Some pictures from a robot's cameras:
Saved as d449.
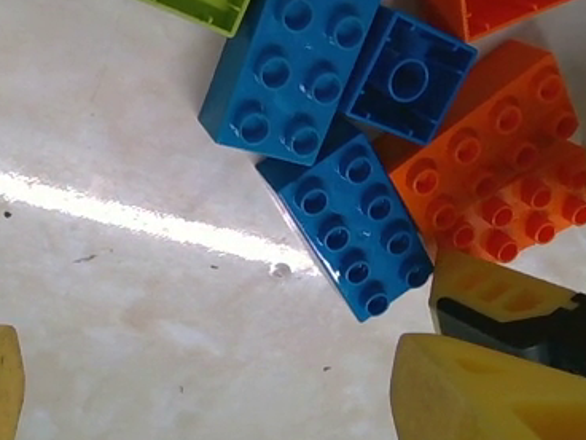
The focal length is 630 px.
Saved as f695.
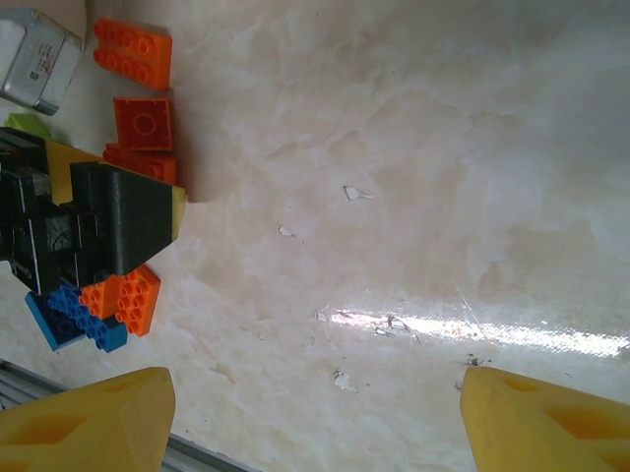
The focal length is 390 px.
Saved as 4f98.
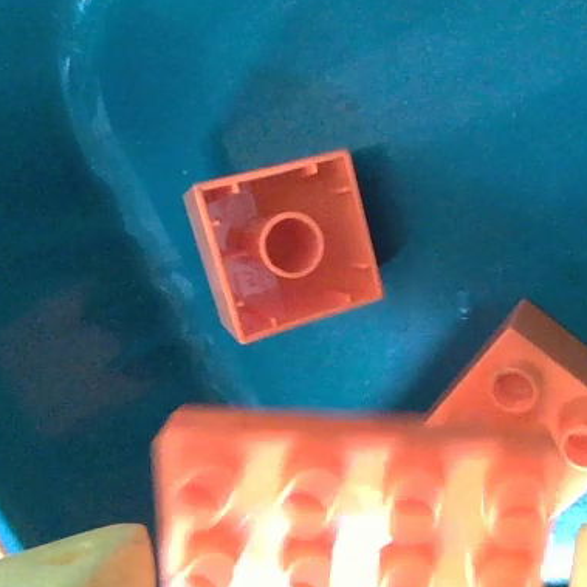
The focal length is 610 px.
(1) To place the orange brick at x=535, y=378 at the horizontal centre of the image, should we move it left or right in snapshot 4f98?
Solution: left
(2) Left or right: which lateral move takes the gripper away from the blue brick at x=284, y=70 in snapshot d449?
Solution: left
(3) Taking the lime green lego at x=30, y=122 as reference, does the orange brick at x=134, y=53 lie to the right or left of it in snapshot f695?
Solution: right
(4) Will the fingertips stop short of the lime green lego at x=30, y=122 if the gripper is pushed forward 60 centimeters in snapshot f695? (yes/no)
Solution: no
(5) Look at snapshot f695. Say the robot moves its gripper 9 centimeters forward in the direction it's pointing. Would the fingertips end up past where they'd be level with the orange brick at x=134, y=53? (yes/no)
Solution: no
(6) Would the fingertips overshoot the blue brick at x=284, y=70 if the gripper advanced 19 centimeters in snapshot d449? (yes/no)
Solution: yes
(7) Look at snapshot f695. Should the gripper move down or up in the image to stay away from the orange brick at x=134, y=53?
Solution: down
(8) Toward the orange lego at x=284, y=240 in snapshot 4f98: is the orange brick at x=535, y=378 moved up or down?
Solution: up
